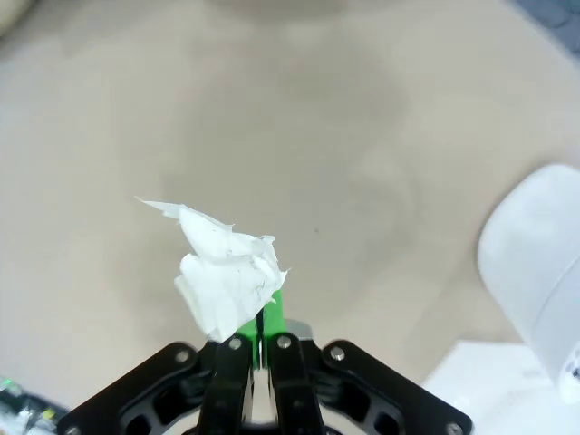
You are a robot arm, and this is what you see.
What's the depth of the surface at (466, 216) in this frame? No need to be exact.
23 cm
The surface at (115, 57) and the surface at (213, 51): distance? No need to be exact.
6 cm
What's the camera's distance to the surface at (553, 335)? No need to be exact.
14 cm
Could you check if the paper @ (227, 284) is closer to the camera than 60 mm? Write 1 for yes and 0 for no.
0
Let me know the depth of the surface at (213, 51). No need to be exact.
17 cm
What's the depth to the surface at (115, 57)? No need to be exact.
16 cm
